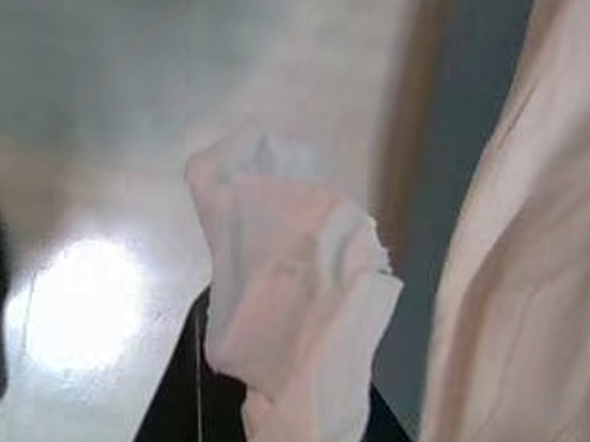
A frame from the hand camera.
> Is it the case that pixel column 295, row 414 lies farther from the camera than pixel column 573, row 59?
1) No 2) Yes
1) No
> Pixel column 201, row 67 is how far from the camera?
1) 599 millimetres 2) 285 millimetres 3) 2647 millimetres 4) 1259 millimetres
1) 599 millimetres
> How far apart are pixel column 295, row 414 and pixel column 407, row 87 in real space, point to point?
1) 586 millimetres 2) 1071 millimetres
1) 586 millimetres
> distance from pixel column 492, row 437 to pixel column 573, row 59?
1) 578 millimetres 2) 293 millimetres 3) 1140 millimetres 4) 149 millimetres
4) 149 millimetres
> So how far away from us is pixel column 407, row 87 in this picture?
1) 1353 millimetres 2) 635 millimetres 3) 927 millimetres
2) 635 millimetres
